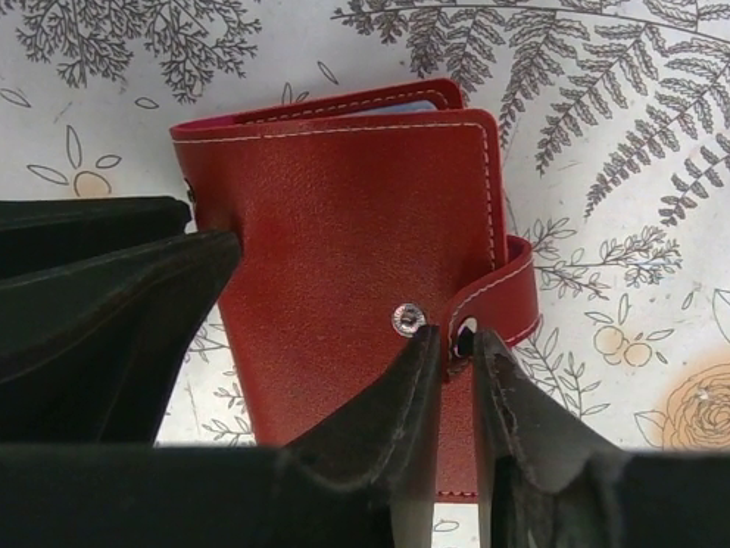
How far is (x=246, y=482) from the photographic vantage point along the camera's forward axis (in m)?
0.035

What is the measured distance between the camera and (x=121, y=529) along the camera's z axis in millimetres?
33

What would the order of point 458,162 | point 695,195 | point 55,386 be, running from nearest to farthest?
point 55,386, point 458,162, point 695,195

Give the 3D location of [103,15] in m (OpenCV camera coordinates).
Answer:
(-0.063, -0.063, 0.163)

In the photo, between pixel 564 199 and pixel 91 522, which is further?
pixel 564 199

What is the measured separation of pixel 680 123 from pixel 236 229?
0.118m

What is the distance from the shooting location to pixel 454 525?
0.212 meters

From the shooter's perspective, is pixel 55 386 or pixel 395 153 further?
pixel 395 153

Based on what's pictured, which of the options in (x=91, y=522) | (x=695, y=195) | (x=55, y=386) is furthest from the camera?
(x=695, y=195)

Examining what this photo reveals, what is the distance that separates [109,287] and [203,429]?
0.098 meters

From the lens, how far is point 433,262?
0.152 metres

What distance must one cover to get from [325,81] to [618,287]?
9.8cm

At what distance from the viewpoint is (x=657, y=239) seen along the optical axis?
0.168 m

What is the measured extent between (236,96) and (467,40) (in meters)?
0.060

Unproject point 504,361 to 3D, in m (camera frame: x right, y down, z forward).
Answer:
(0.026, 0.016, 0.115)

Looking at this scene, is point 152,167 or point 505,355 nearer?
point 505,355

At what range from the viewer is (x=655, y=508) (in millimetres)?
30

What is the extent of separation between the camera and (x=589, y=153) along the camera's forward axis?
0.531ft

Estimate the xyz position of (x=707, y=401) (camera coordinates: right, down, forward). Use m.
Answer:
(0.106, 0.040, 0.185)

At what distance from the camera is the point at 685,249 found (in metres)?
0.168

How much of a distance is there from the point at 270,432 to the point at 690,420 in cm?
12.8

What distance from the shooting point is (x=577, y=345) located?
18.3 cm

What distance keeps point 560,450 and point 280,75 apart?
0.401 ft
